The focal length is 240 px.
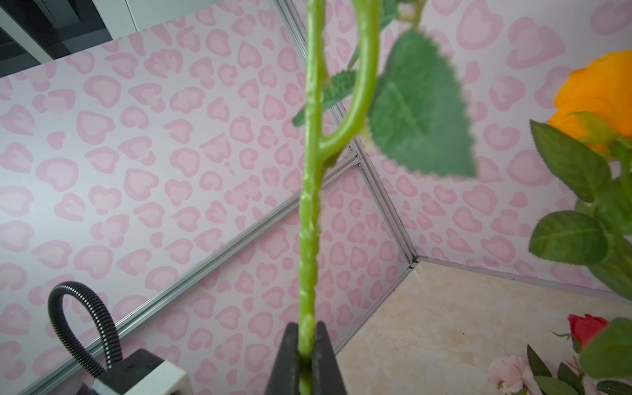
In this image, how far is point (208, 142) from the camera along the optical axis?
0.633 metres

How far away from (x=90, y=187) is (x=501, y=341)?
0.918 m

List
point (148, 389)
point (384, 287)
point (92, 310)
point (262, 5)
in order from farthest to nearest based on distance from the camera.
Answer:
point (384, 287), point (262, 5), point (92, 310), point (148, 389)

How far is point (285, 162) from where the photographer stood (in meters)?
0.723

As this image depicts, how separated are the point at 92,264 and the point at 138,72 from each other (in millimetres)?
438

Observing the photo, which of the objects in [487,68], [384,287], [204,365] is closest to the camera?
[487,68]

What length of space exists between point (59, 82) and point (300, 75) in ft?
1.932

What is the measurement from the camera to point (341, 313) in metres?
0.779

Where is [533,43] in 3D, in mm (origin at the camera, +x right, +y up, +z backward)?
(340, 226, -399)

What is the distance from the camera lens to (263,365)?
26.15 inches

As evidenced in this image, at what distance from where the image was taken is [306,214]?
71 millimetres

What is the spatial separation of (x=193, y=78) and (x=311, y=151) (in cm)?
70.4

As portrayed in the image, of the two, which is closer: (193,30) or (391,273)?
(193,30)

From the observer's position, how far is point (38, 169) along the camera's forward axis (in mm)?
483

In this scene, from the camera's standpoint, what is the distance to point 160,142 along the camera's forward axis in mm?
585

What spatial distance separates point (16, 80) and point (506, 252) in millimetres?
1154

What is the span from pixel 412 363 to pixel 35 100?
0.977 metres

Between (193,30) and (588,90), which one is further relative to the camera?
(193,30)

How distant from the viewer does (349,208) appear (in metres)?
0.809

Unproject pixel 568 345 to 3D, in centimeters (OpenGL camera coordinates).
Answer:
(42.9, -23.6, -43.3)

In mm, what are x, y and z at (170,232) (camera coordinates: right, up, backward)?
(-364, -82, -584)

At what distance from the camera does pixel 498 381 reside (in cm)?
40.5
